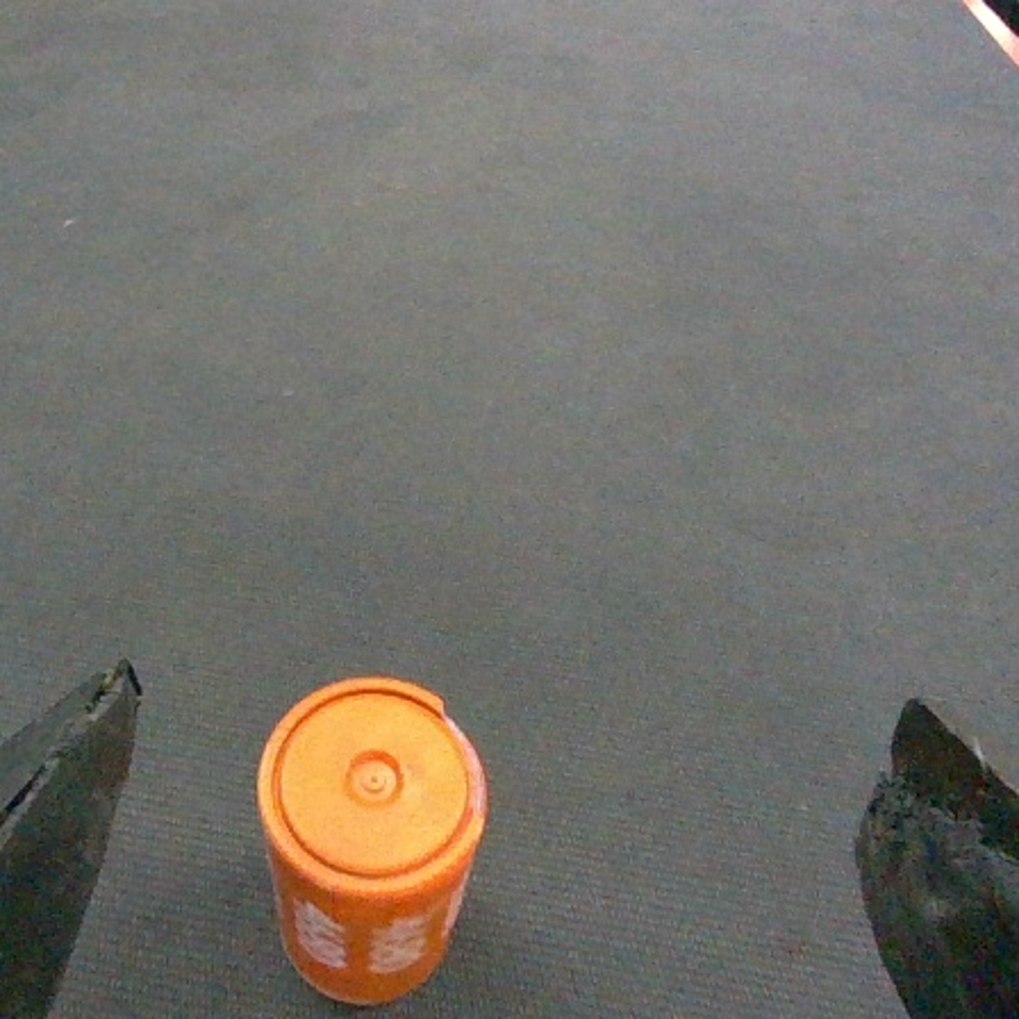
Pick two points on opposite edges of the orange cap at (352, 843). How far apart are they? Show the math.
Physical span ≈ 4.2 cm
Endpoints: (269, 859), (484, 820)
Span in the image = √((484 - 269)² + (859 - 820)²) = 219 px
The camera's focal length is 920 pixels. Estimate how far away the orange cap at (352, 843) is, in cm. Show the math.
Distance from the camera = focal length · physical span / span in the image = 920 · 4.2 / 219 = 17.6 cm
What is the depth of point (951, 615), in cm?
32.4
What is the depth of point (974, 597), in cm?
33.1
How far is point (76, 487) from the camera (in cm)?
34.0
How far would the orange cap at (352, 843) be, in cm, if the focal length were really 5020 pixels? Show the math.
Distance from the camera = focal length · physical span / span in the image = 5020 · 4.2 / 219 = 96.3 cm
